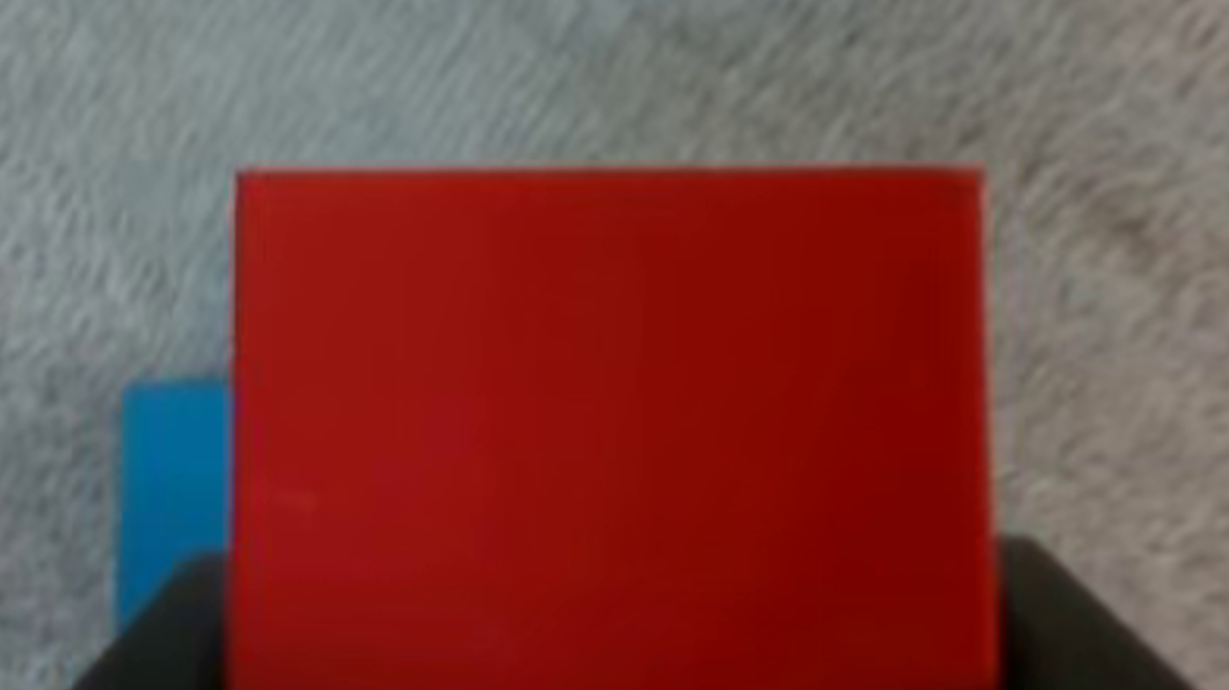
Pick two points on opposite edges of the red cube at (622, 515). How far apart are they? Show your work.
Physical span ≈ 3.8 cm
Endpoints: (236, 515), (989, 515)
Span in pixels = 989 - 236 = 753 px
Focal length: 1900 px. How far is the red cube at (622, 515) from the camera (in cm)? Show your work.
Distance from the camera = focal length · physical span / span in pixels = 1900 · 3.8 / 753 = 9.6 cm
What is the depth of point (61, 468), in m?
0.229
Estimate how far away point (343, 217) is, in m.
0.098
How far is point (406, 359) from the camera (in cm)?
9.7
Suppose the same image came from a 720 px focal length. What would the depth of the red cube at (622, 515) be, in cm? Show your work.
Distance from the camera = focal length · physical span / span in pixels = 720 · 3.8 / 753 = 3.6 cm
